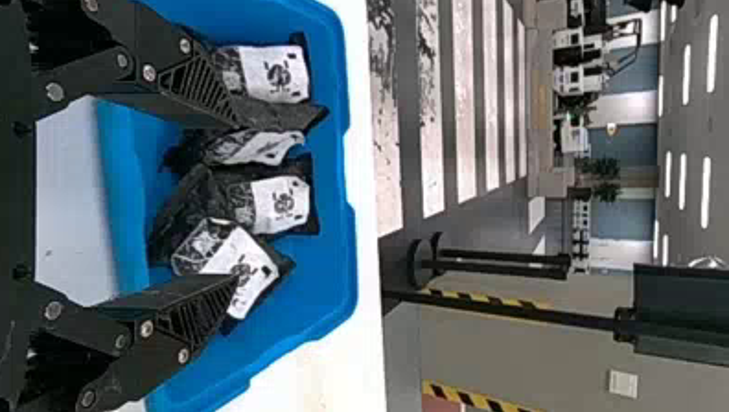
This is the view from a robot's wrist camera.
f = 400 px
true distance the spot at pixel (378, 32) to the spot at pixel (453, 344):
1.93m.
depth separation the spot at pixel (378, 32) to the spot at pixel (442, 354):
0.45m.
the spot at pixel (409, 396) range from camera:
2.55m.
the spot at pixel (505, 385)/the spot at pixel (280, 109) farther from lens:
The spot at pixel (505, 385).
estimated 3D distance, the spot at pixel (442, 354) to the spot at pixel (409, 396):
0.34m.
lens-to-spot at pixel (453, 344) distance:
2.53m.
